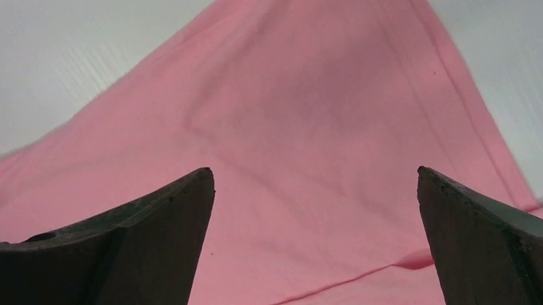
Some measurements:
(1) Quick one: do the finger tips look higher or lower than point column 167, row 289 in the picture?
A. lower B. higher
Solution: B.
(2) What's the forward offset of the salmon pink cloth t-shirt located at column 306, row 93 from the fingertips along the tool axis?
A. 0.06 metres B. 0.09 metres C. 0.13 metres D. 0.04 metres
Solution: B.
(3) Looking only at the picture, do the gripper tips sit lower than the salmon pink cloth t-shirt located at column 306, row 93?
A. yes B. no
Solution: A.
